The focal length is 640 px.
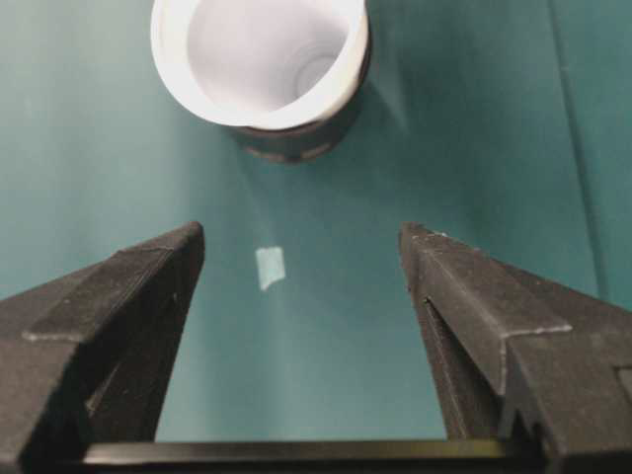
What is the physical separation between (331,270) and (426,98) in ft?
0.311

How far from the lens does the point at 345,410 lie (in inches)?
11.80

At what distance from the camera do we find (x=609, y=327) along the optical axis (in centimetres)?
9.0

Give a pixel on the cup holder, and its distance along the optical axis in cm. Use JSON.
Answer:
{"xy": [297, 141], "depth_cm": 26.8}

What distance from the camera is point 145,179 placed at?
0.311 meters

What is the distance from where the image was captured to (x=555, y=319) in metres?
0.092

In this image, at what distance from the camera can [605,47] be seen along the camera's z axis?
0.308m

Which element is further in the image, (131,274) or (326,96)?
(326,96)

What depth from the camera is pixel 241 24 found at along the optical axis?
0.263 m

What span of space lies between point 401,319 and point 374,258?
31 millimetres

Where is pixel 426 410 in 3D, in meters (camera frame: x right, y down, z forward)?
(0.053, 0.076, 0.298)

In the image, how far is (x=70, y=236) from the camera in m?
0.310

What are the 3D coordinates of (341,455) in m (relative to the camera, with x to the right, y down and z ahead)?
(0.004, 0.025, 0.078)

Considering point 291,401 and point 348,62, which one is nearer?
point 348,62

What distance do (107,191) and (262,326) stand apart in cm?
10.0

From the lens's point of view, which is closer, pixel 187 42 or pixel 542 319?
pixel 542 319

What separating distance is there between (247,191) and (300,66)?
63 millimetres

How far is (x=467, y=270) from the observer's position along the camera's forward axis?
11.4cm
